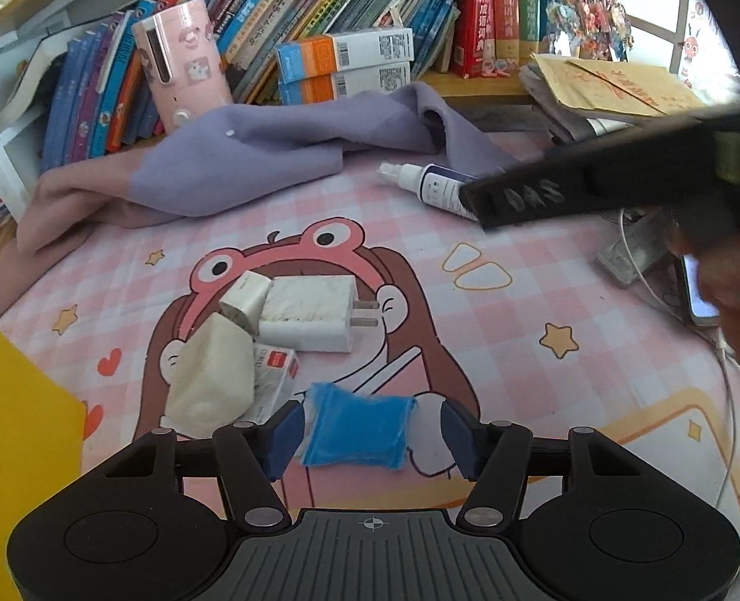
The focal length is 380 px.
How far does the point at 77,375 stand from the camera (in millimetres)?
223

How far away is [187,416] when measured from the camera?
0.16 m

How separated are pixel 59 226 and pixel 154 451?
14.86 inches

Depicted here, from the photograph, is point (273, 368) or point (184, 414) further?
point (273, 368)

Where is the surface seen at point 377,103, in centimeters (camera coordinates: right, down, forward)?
(0.6, -19.0, 32.6)

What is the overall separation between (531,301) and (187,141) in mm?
308

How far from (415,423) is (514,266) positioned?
134 mm

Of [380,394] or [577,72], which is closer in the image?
[380,394]

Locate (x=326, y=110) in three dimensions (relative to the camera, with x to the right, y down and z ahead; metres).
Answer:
(-0.041, -0.179, 0.318)

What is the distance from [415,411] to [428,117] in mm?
263

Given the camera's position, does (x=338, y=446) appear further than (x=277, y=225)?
No

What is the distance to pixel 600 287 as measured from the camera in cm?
23.1

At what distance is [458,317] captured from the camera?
0.743ft

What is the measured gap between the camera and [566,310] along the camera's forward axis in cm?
22.1

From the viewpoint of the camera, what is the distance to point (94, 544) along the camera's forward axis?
41mm

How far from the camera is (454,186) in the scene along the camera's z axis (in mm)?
270

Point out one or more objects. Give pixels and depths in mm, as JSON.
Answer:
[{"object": "pink cylinder", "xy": [183, 60], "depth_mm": 283}, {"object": "pink cartoon mat", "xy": [524, 297], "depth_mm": 231}, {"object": "blue packet", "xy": [355, 431], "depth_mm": 179}, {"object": "white charger", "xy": [308, 314], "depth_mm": 205}, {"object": "white spray bottle", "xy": [434, 184], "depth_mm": 279}, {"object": "small white box", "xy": [273, 377], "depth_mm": 194}]

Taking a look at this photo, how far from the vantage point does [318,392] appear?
0.20 meters
